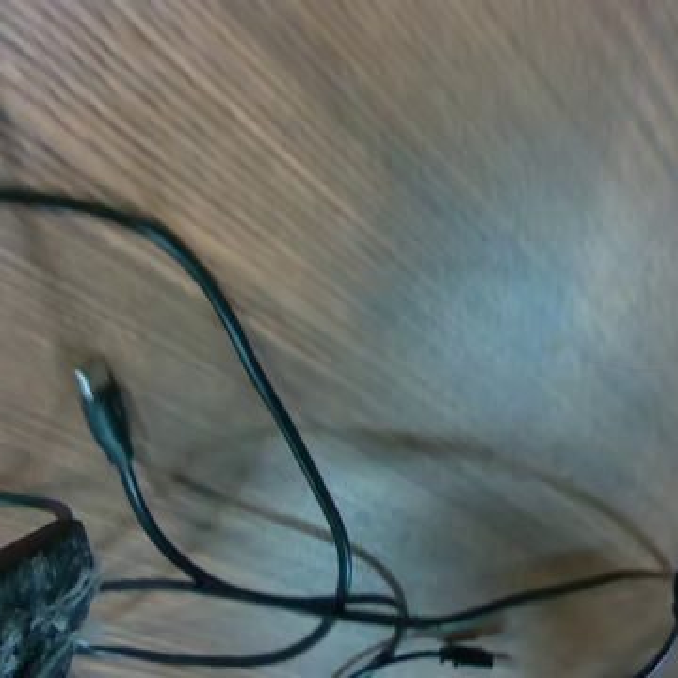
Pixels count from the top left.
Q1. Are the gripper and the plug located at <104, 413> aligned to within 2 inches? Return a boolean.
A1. False

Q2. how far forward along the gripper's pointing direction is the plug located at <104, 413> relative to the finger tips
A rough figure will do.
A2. 2 inches

